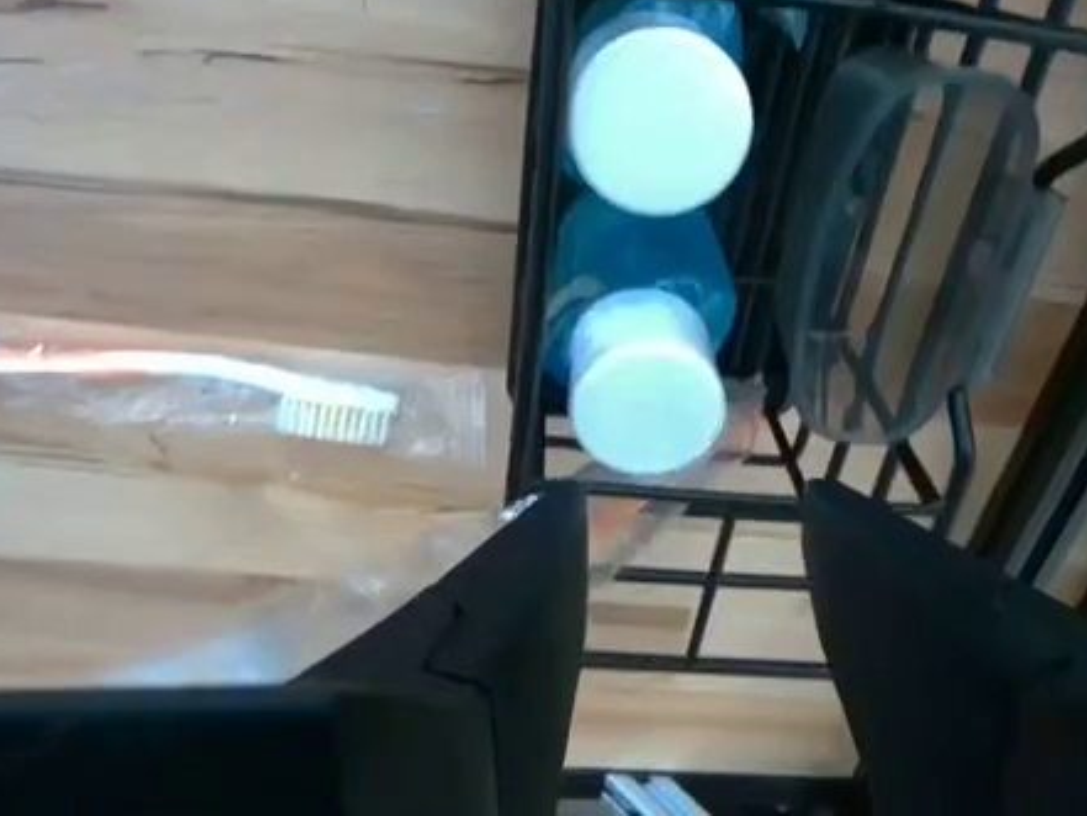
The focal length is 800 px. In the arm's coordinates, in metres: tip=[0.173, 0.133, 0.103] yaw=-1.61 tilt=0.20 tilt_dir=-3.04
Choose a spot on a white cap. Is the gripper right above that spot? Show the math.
White cap: pixel (661, 102)
Going straight down, the gripper lands at: (661, 213)
Offset right in the picture ≈ -0.007 m
Offset up in the picture ≈ 0.051 m
Picture right, in the arm's axes = (cos(yaw), sin(yaw)) = (cos(-1.61), sin(-1.61)) = (-0.039, -0.999)
Picture up, in the arm's axes = (-sin(yaw), cos(yaw)) = (0.999, -0.039)
Move = offset right × picture right + offset up × picture up = -0.007 × (-0.039, -0.999) + 0.051 × (0.999, -0.039) = (0.051, 0.005) m
New position = tip + move = (0.173, 0.133) + (0.051, 0.005) = (0.224, 0.138) m
Length of the move = √(0.051² + 0.005²) = 0.051 m
Lined up (within 0.02 m)? 0.051 ≥ 0.02, so no
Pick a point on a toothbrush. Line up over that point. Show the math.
Toothbrush: pixel (329, 410)
Going straight down, the gripper lands at: (661, 213)
Offset right in the picture ≈ -0.094 m
Offset up in the picture ≈ -0.056 m
Picture right, in the arm's axes = (cos(yaw), sin(yaw)) = (cos(-1.61), sin(-1.61)) = (-0.039, -0.999)
Picture up, in the arm's axes = (-sin(yaw), cos(yaw)) = (0.999, -0.039)
Move = offset right × picture right + offset up × picture up = -0.094 × (-0.039, -0.999) + (-0.056) × (0.999, -0.039) = (-0.052, 0.096) m
New position = tip + move = (0.173, 0.133) + (-0.052, 0.096) = (0.121, 0.229) m
Length of the move = √((-0.052)² + 0.096²) = 0.109 m
Already lined up (within 0.02 m)? 0.109 ≥ 0.02, so no
